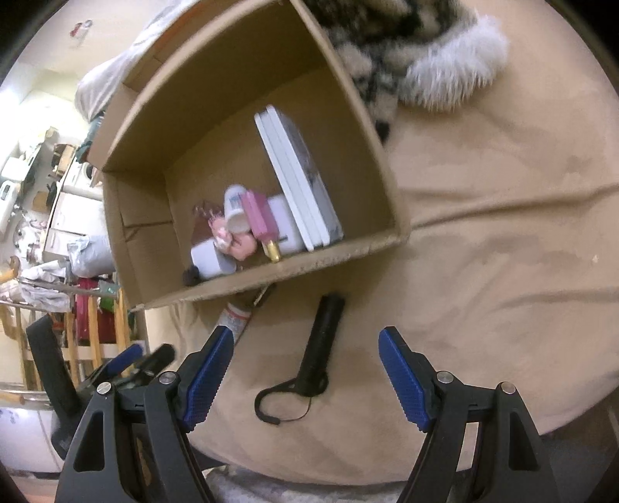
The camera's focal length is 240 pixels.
more distant of the spot at (130, 239) / the spot at (286, 447) = spot at (130, 239)
the spot at (104, 259) distance from lens (inches) = 56.0
range to the spot at (274, 195) (inches) = 8.6
